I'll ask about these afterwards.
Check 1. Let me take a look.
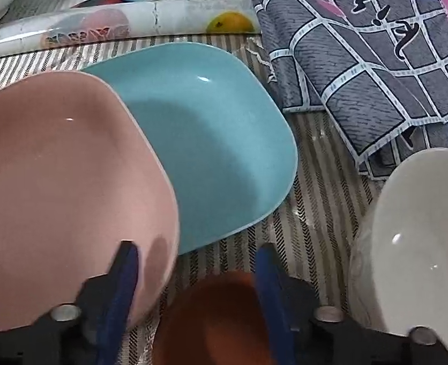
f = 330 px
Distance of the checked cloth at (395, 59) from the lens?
0.209 meters

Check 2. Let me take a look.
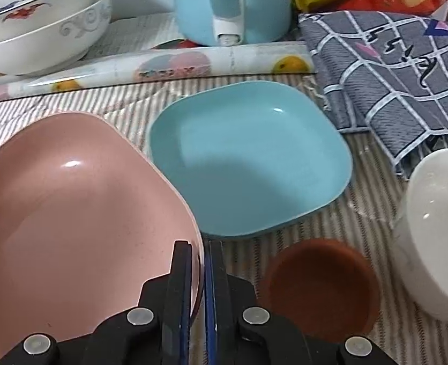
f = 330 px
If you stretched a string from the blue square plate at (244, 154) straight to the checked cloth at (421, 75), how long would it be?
0.198 meters

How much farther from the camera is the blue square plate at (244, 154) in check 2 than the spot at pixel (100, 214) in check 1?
0.128 meters

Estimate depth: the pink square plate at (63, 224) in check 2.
0.170 meters

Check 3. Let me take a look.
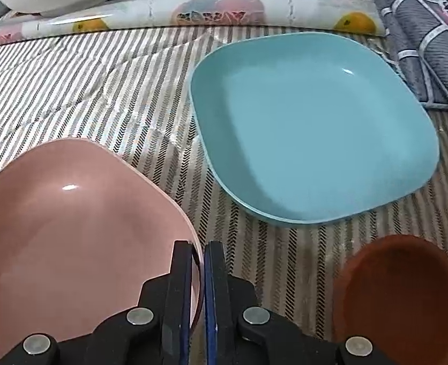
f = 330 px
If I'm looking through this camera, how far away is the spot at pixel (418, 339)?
0.124 meters

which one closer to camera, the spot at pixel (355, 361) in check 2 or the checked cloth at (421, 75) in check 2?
the spot at pixel (355, 361) in check 2

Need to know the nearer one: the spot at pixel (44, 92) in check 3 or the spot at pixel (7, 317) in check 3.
the spot at pixel (7, 317) in check 3

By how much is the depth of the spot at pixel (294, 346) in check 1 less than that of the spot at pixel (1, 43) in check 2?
0.201 meters

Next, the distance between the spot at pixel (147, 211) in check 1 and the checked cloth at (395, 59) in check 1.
0.204 meters

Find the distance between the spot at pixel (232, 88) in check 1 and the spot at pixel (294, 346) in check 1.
0.170 meters

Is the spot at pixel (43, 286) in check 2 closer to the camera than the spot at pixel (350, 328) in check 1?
nope

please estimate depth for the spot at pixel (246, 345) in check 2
0.074 meters

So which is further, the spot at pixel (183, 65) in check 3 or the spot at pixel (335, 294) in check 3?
the spot at pixel (183, 65) in check 3

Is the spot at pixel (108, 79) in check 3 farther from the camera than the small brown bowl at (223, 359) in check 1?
yep

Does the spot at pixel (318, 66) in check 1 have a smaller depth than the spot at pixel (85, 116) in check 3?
yep

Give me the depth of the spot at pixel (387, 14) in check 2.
0.284 meters

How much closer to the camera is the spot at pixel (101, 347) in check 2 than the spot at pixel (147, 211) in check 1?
0.064 meters

